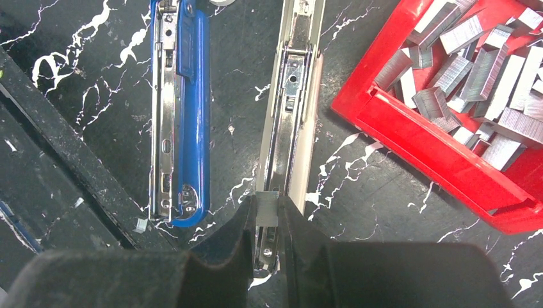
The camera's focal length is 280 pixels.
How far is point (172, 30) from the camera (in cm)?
17.2
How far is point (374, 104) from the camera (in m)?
0.142
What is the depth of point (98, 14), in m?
0.206
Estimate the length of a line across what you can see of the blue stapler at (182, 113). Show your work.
True span ~ 3.8 cm
Edges: (152, 113), (209, 113)
Apparent span = 209 - 152 = 57 px
